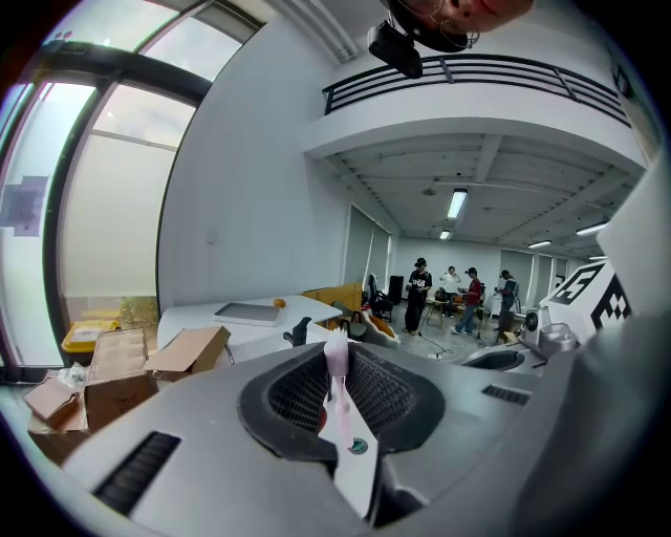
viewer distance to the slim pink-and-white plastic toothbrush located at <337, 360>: 92 millimetres.
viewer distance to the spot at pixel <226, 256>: 1153 millimetres.
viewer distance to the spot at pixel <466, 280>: 4784 millimetres.
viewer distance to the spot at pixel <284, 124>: 1372 millimetres.
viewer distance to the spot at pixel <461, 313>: 4088 millimetres.
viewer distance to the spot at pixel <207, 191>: 938 millimetres.
